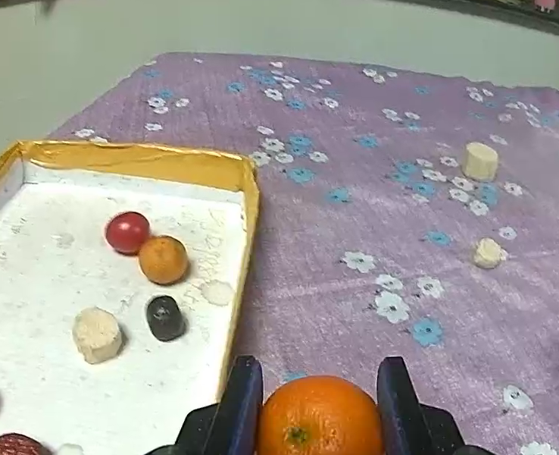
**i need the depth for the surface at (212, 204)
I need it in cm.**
That's 37.3 centimetres.

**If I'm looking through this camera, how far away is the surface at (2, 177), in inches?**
Looks like 13.5 inches.

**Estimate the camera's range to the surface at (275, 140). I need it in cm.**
Depth: 48.1 centimetres.

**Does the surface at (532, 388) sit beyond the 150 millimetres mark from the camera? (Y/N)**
Y

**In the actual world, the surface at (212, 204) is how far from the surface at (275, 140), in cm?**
About 13.9 centimetres.

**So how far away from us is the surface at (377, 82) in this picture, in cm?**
It's roughly 66.4 centimetres from the lens.

